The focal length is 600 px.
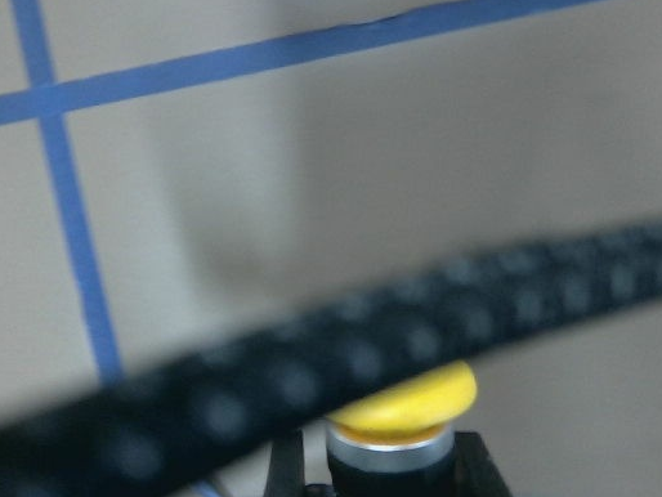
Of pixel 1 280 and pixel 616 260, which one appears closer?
pixel 616 260

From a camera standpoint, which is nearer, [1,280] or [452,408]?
[452,408]

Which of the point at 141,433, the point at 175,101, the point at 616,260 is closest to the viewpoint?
the point at 141,433

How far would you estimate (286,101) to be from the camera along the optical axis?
220 millimetres

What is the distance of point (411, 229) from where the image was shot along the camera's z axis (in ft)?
0.745

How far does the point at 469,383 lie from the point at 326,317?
4.1cm

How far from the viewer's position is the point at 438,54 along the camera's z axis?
218mm

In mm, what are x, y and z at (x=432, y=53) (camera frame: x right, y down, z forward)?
(37, -71, 218)

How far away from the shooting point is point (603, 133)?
0.221 m

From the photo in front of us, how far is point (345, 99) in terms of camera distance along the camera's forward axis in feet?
0.722

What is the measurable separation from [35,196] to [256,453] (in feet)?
0.472

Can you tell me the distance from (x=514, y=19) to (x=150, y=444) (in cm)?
18.5

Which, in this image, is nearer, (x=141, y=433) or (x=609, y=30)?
(x=141, y=433)

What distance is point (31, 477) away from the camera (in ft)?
0.390

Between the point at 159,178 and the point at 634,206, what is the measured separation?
0.179 metres

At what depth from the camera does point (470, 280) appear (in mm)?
177

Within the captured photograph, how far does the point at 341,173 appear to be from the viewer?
0.735ft

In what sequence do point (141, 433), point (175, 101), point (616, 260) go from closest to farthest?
point (141, 433) → point (616, 260) → point (175, 101)

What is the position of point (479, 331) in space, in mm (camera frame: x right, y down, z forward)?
(41, 23, 166)

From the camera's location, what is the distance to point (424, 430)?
0.449ft

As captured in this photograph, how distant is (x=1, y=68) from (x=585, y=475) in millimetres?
275

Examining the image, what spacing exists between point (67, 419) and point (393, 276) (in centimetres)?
13.1

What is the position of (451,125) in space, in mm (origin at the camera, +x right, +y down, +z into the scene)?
(44, -45, 221)
